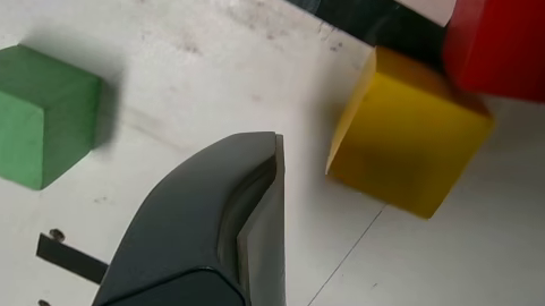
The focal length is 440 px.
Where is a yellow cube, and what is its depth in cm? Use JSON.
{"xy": [407, 142], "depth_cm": 14.1}
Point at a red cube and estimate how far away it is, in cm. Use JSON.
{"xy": [543, 16], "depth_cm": 11.7}
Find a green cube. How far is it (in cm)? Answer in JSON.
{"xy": [16, 113], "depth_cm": 16.4}
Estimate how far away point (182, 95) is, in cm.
19.1
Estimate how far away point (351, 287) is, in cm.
22.7
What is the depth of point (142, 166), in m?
0.214
